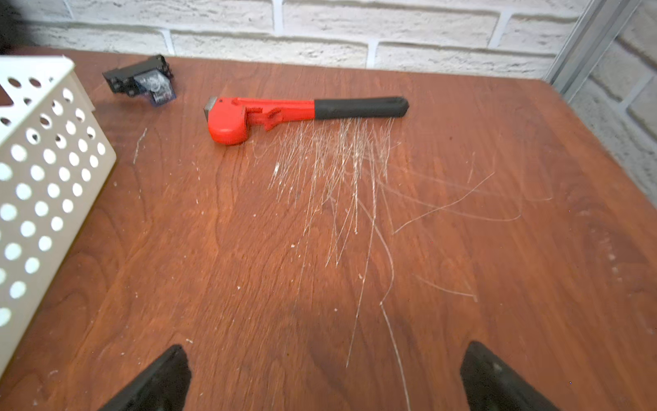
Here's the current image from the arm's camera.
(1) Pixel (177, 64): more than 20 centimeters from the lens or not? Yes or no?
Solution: Yes
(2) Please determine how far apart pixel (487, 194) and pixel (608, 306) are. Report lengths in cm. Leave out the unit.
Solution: 11
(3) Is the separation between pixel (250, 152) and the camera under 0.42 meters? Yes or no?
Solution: Yes
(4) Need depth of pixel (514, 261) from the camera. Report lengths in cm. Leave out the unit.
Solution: 22
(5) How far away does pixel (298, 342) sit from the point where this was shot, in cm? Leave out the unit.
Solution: 18
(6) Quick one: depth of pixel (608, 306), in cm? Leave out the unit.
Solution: 20
